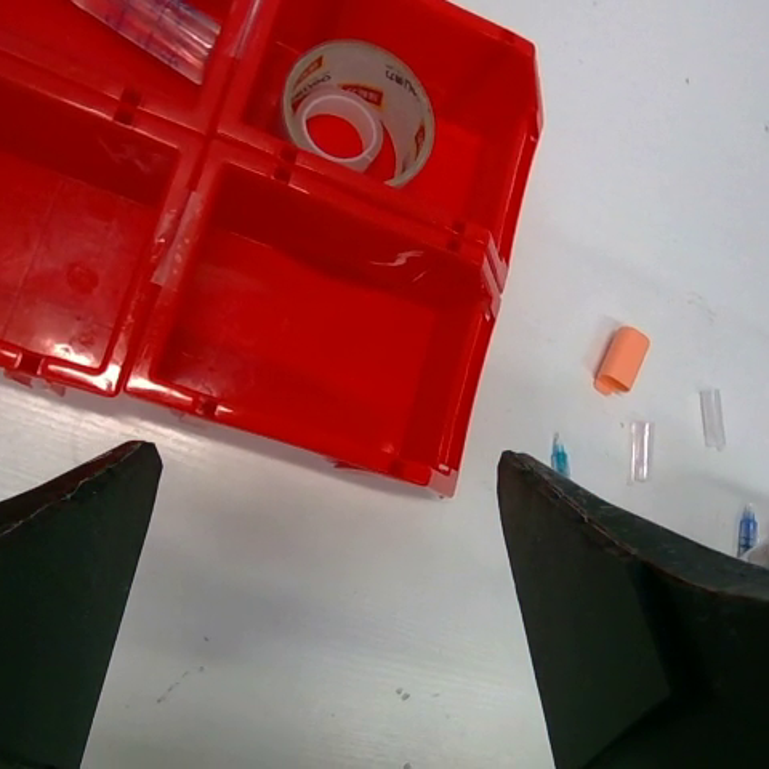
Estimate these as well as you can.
Question: hmm, the blue pen at pixel column 750, row 527... left of my hand or right?
Answer: Right.

Question: What forward distance along the gripper's axis separates the fingertips from the tape roll at pixel column 358, row 68 in cm?
Answer: 28.0 cm.

Question: The blue pen at pixel column 750, row 527 — how far ahead of the fingertips along the approach axis in cm?
Answer: 12.7 cm.

Question: Is the closest approach of the TCP's axis to the tape roll at pixel column 358, row 68 within 5 cm?
Answer: Yes.

